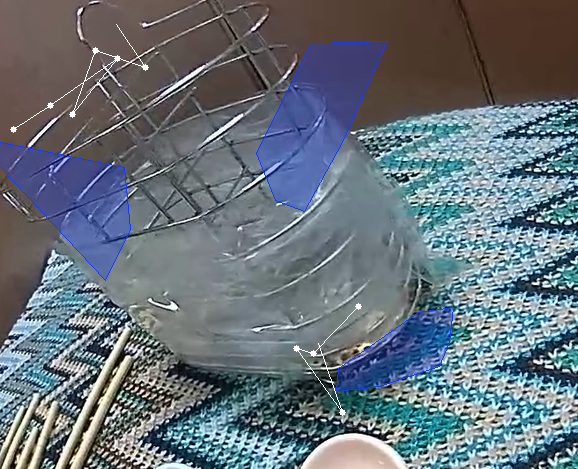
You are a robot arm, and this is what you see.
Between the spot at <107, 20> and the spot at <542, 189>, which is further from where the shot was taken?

The spot at <107, 20>

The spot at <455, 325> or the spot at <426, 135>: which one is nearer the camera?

The spot at <455, 325>

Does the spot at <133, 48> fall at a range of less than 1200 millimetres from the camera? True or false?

True

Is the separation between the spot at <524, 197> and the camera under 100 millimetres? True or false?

False

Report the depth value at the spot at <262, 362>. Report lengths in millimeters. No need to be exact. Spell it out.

Two hundred twenty-two millimetres

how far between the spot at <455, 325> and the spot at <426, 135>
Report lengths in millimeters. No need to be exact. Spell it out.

One hundred fifty-four millimetres

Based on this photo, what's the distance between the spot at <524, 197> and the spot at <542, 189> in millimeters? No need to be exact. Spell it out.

Ten millimetres

